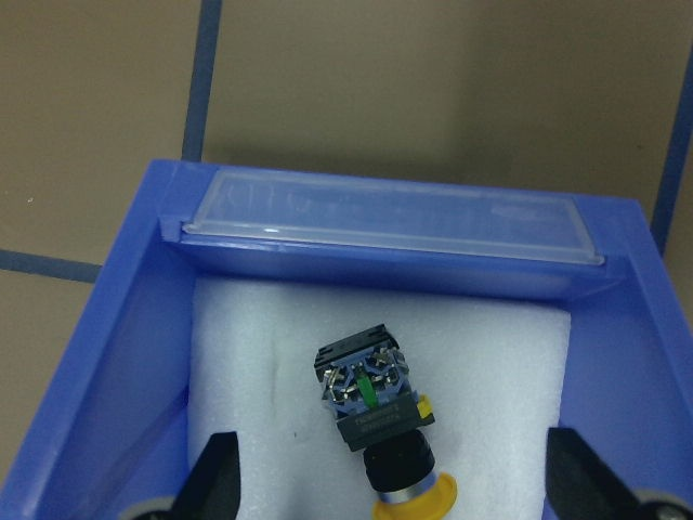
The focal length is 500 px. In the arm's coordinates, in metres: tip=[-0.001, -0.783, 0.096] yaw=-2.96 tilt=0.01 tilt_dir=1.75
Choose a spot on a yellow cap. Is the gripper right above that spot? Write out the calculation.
Yellow cap: at (446, 492)
Going straight down, the gripper lands at: (380, 393)
Error right in the image ≈ 0.028 m
Error up in the image ≈ -0.046 m
Image right, in the arm's axes = (cos(yaw), sin(yaw)) = (cos(-2.96), sin(-2.96)) = (-0.984, -0.181)
Image up, in the arm's axes = (-sin(yaw), cos(yaw)) = (0.181, -0.984)
Move = error right * image right + error up * image up = 0.028 * (-0.984, -0.181) + (-0.046) * (0.181, -0.984) = (-0.036, 0.040) m
New position = tip + move = (-0.001, -0.783) + (-0.036, 0.040) = (-0.037, -0.743) m
Distance to move = sqrt((-0.036)^2 + 0.040^2) = 0.054 m
Lined up (within 0.02 m)? 0.054 >= 0.02, so no
